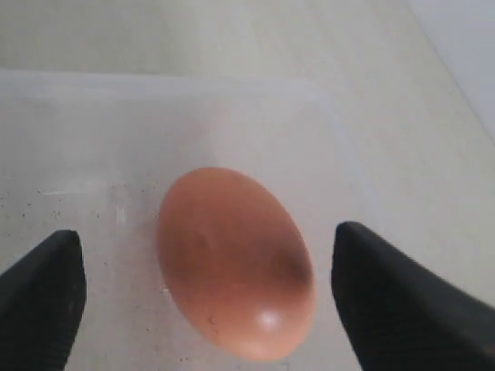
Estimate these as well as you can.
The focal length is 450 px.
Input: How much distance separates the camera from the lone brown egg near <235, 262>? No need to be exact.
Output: 0.12 m
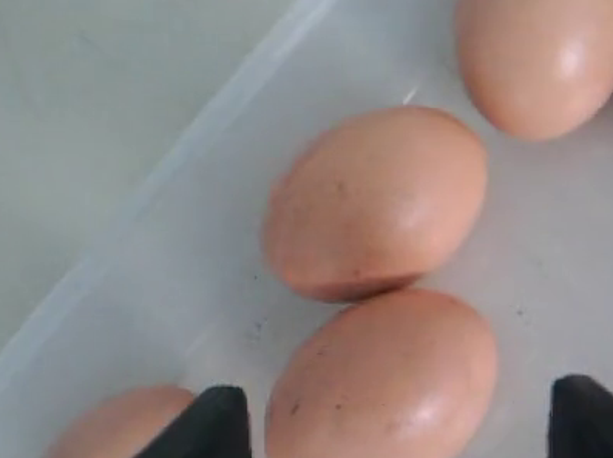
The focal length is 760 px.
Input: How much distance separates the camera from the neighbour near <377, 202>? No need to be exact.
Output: 0.16 m
